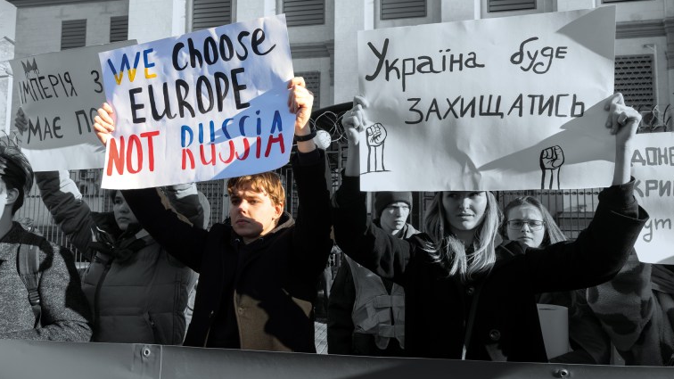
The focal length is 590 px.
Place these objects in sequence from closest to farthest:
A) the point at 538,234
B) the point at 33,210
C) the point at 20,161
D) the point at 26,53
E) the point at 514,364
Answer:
1. the point at 514,364
2. the point at 20,161
3. the point at 538,234
4. the point at 33,210
5. the point at 26,53

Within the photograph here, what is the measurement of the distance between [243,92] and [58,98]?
4.34ft

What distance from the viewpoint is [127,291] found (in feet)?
9.77

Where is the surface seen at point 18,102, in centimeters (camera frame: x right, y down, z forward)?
(-988, -268, 1844)

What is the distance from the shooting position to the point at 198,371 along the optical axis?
199 cm

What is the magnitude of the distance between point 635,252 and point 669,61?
15264 millimetres

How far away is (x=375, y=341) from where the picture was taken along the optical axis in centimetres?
322

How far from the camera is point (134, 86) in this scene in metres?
2.78

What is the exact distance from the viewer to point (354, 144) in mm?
2410

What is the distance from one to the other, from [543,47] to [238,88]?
126 cm

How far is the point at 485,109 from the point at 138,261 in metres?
1.89

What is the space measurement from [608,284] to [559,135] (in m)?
1.07

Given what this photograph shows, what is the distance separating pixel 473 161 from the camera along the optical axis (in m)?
2.38

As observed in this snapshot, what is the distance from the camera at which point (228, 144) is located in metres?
2.54

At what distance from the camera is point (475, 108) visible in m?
2.43

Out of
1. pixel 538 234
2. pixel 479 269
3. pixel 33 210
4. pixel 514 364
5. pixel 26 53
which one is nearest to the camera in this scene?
pixel 514 364

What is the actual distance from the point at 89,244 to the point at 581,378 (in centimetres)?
247

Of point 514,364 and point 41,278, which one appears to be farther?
point 41,278

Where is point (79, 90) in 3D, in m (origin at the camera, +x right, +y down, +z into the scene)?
(-1.39, -0.53, 3.21)

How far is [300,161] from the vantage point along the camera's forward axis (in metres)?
2.29

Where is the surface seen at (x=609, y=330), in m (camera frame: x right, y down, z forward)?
(1.33, 0.69, 2.91)

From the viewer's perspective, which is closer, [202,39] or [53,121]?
[202,39]

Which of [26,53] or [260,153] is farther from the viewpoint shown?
[26,53]
